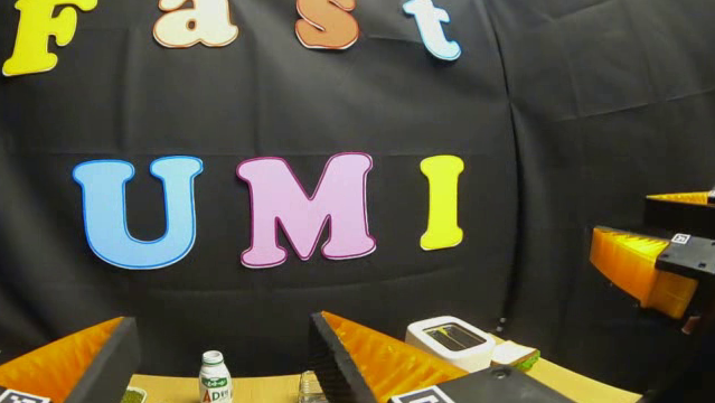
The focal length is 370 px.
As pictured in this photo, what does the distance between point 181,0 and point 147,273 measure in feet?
2.855

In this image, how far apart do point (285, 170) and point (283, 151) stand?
57mm

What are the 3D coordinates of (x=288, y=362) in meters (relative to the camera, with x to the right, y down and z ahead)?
(-0.151, 0.519, 0.920)

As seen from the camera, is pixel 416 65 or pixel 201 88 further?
pixel 416 65

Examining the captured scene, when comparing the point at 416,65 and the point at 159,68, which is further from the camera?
the point at 416,65

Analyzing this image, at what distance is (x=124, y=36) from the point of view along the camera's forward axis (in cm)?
70.9

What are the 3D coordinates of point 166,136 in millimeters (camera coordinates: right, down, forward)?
(-470, -182, 781)

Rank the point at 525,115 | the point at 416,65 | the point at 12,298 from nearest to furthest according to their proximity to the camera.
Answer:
the point at 12,298 → the point at 416,65 → the point at 525,115

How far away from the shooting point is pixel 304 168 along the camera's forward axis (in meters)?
0.922

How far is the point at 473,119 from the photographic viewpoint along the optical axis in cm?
112.9

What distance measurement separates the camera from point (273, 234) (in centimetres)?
89.6

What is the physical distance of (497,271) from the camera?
1207mm

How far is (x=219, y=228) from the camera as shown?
839 mm

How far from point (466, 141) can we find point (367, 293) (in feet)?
1.959

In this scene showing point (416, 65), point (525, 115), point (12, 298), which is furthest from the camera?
point (525, 115)

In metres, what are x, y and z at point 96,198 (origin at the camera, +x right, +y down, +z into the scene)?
(-0.628, 0.010, 0.709)

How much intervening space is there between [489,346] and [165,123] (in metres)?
0.937

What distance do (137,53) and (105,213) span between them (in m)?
0.498

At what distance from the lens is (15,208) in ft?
1.946

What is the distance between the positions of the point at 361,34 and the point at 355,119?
1.003 ft

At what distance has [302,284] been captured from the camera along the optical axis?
0.928 metres

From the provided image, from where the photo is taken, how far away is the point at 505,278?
1.229 metres
